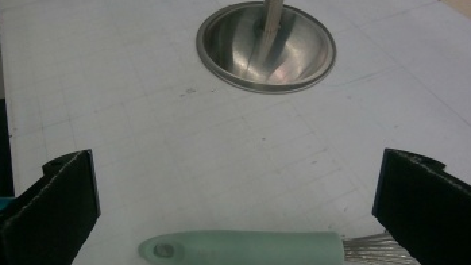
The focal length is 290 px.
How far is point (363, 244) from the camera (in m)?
0.20
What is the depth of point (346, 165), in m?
0.23
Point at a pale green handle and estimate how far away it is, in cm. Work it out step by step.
Position in the image: (196, 250)
Endpoints: (139, 250), (343, 250)
Size in the image = 343 - 139 = 204 px
Actual size ≈ 12.5 cm
Distance from the camera = focal length × actual size / size in the image = 290 × 12.5 / 204 = 17.8 cm
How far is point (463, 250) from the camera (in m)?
0.07
